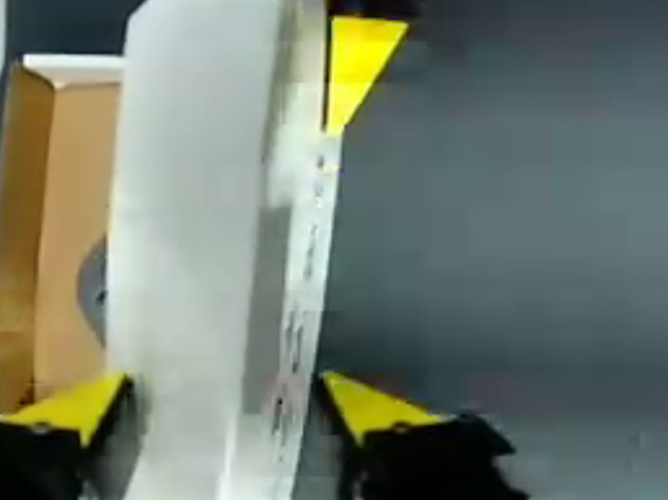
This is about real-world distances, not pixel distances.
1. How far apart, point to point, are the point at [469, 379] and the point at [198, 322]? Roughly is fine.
around 22 centimetres
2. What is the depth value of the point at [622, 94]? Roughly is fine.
around 29 centimetres
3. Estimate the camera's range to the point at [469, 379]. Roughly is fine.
around 29 centimetres
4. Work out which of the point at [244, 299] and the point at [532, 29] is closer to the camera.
the point at [244, 299]
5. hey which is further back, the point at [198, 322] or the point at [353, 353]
the point at [353, 353]
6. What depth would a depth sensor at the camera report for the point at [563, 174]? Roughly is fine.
around 29 centimetres
